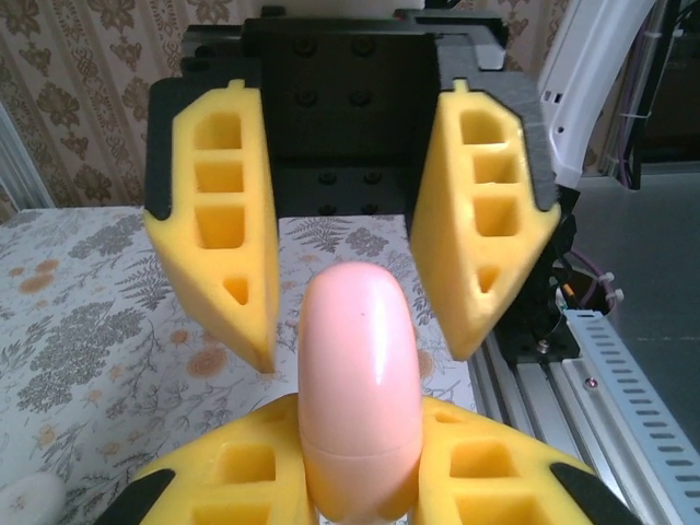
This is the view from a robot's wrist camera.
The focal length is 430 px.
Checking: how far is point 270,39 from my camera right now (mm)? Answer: 114 millimeters
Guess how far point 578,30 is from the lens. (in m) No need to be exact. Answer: 0.33 meters
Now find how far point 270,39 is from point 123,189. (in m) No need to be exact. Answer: 0.77 meters
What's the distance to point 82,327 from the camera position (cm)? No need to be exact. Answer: 48 centimeters
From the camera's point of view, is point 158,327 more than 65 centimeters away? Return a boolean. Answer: False
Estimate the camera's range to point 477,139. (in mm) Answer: 111 millimeters
